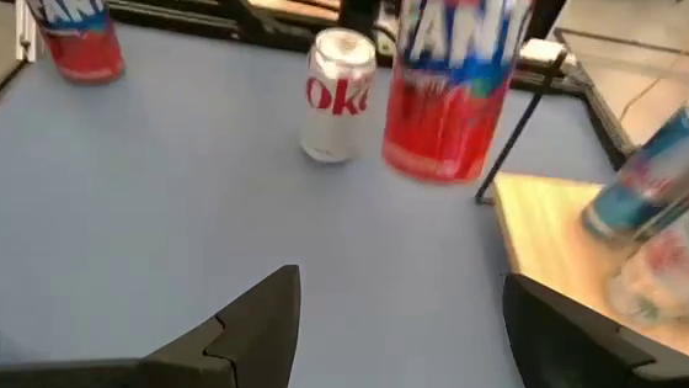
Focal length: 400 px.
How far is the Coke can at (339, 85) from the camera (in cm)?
38.5
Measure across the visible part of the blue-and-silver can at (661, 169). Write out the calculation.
Actual span ≈ 5.1 cm
Endpoints: (644, 147), (683, 197)
Span in the image = sqrt((683 - 644)^2 + (197 - 147)^2) = 63 px
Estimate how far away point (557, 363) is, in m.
0.080
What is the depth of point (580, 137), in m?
0.569
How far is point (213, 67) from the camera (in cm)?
49.9
